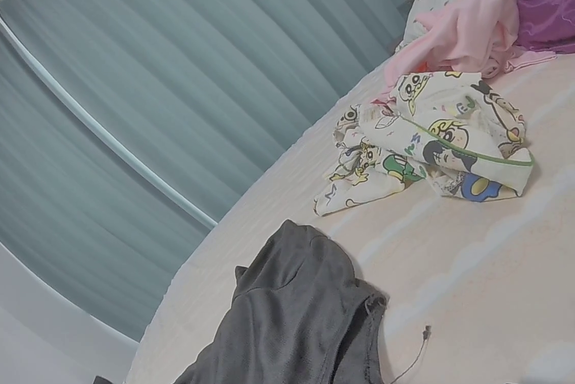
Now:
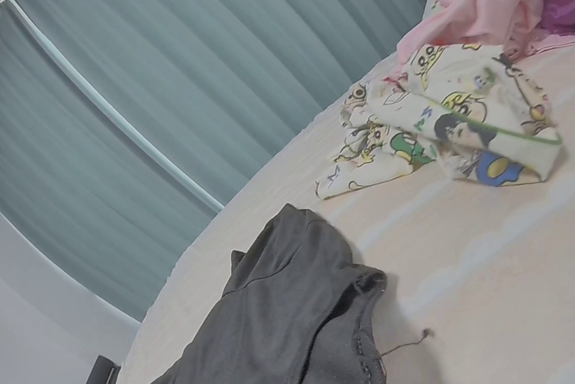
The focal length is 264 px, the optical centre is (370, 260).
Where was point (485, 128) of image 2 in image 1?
[467, 154]
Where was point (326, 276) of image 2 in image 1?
[333, 291]
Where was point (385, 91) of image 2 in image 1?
[375, 114]
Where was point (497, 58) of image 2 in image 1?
[476, 85]
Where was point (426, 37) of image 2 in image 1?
[411, 62]
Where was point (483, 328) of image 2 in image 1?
[473, 324]
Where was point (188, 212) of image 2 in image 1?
[180, 229]
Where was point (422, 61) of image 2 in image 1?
[409, 89]
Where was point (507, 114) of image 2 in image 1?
[486, 138]
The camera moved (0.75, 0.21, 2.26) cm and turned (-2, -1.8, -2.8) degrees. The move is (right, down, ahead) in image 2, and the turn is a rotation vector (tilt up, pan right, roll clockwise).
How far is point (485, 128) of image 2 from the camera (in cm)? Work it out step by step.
Same point in image 1: (467, 154)
Lens distortion: too large to triangulate
Depth by eye: about 12.8 cm
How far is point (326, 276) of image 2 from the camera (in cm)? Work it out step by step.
Same point in image 1: (333, 291)
Lens distortion: small
Without the rotation = (333, 291) rotated by (2, 1.8, 2.8) degrees = (340, 280)
Shift in x = 340 - 326 = 14 px
Pixels from centre = 340 - 370 = -30 px
Depth = (focal length * move right - pixels from centre * move ahead) / shift = (264 * 0.75 - (-30) * 2.26) / 14 = (198 - (-67.8)) / 14 = 265.8 / 14 = 19.0 cm
